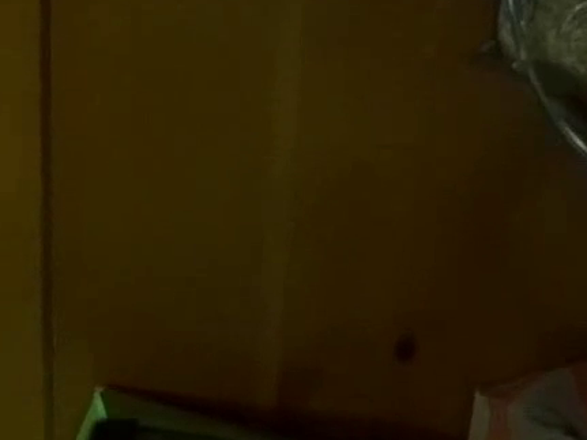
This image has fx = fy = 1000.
Prompt: Is the point at x=279, y=309 at less than 79 centimetres from the camera?
Response: yes

Prompt: Work out how far the point at x=375, y=63 is from the camera's viewpoint. No need to be exact.
Response: It's roughly 33 centimetres from the lens.

Prompt: Camera distance of the point at x=305, y=331? No need to be exact.
Response: Around 35 centimetres.

